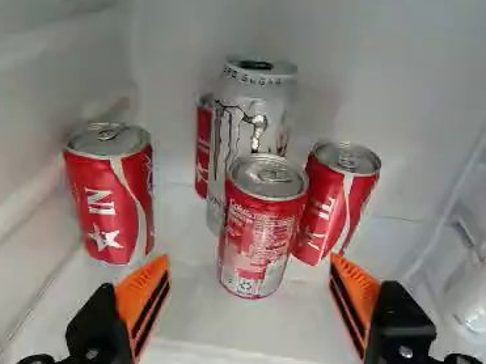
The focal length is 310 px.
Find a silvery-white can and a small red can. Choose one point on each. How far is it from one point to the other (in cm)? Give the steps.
Silvery-white can: at (253, 92), depth ≈ 21.7 cm
Small red can: at (265, 187), depth ≈ 20.2 cm
Difference in the image plane ≈ 6.8 cm
Depth difference = 21.7 - 20.2 = 1.5 cm
Straight-line distance = √(difference in the image plane² + depth difference²) = √(6.8² + 1.5²) = 7.0 cm
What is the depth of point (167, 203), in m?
0.384
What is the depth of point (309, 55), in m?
0.299
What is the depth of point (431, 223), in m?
0.380
